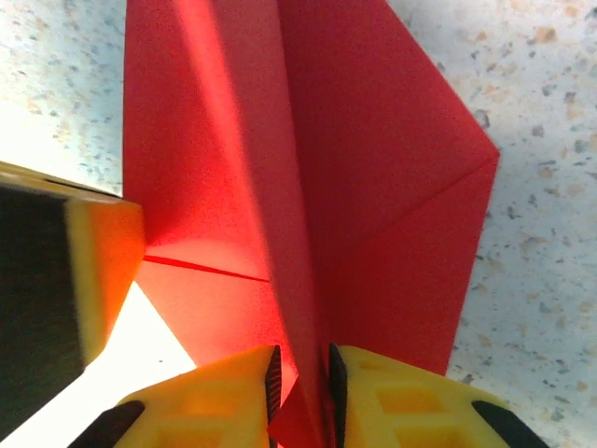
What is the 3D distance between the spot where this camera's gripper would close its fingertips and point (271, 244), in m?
0.033

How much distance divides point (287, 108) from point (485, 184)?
0.053 metres

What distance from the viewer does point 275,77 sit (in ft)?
0.317

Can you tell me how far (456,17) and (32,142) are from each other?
6.37 inches

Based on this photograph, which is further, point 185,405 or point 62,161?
point 62,161

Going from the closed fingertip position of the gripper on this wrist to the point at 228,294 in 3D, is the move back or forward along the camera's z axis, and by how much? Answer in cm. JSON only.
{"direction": "forward", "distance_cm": 2.5}

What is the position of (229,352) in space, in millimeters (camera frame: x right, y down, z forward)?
(-24, 42, 122)

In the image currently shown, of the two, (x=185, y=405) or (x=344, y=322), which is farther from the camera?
(x=344, y=322)

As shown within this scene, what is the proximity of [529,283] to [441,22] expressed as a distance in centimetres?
6.3

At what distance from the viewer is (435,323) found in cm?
9.3

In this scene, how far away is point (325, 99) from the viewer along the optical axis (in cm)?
9.5

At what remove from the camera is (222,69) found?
101 millimetres

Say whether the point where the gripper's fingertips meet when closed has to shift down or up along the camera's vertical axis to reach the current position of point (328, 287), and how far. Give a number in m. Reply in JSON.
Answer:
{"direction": "up", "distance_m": 0.018}

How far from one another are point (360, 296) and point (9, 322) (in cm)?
7.6

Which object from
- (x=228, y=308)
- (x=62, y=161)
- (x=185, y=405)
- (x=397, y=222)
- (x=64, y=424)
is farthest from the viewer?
(x=64, y=424)

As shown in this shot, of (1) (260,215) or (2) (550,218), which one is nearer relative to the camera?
(2) (550,218)

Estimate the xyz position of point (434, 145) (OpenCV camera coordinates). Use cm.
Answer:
(3.2, -2.0, 8.6)

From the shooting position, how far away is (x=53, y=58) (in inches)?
5.41

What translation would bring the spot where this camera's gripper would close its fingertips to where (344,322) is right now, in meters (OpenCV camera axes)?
(0.011, -0.008, 0.010)

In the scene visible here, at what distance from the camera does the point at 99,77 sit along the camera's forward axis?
0.129 meters

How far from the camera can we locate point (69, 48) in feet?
0.437

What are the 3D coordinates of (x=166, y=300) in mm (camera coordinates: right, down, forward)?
(-47, 25, 128)

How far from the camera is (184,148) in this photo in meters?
0.116

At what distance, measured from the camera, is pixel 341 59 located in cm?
9.2

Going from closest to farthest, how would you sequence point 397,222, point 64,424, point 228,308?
point 397,222 < point 228,308 < point 64,424

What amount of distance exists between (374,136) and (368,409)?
0.062 metres
